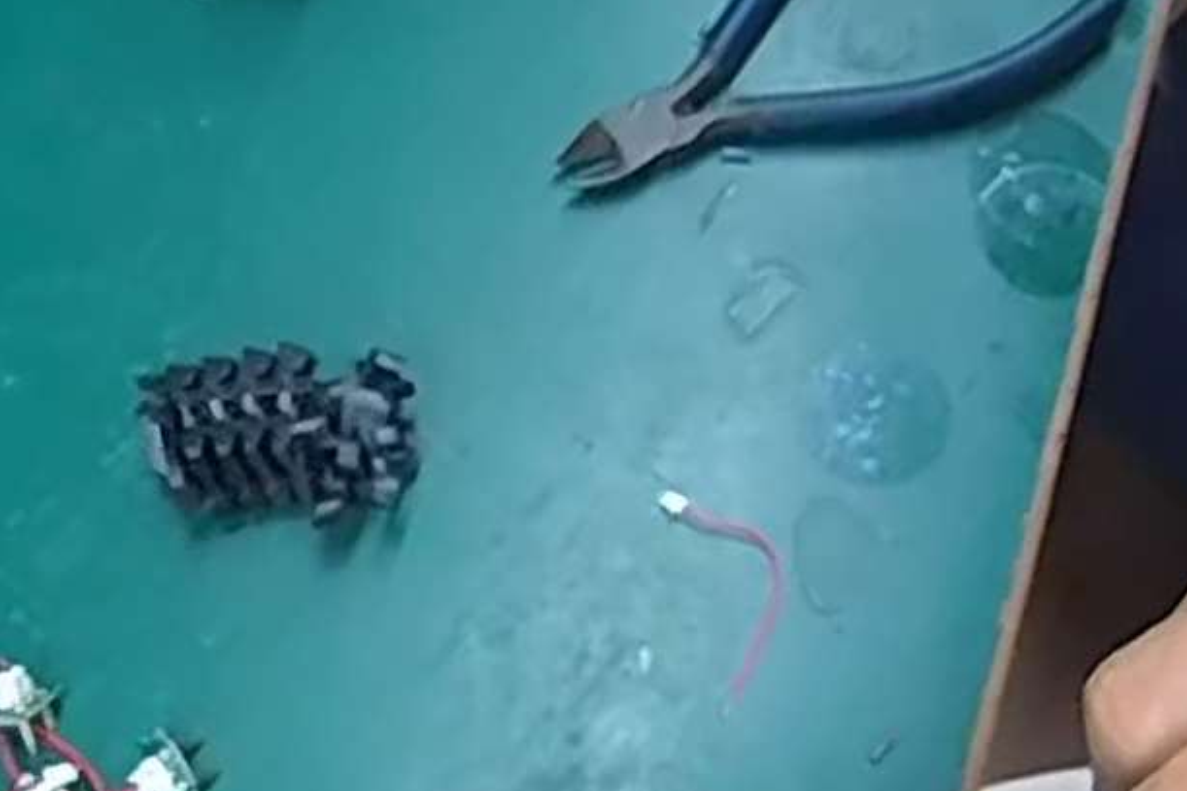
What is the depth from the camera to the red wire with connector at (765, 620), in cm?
29.1
